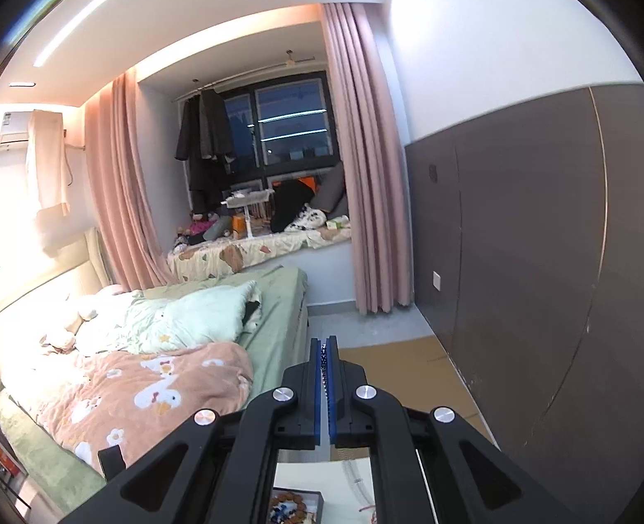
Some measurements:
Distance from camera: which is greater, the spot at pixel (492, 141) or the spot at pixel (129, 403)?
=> spot at pixel (492, 141)
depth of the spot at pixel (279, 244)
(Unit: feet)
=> 6.0
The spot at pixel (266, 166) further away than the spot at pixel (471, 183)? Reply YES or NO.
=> YES.
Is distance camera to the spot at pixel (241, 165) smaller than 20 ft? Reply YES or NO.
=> YES.
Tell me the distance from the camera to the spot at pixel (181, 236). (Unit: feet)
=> 7.2
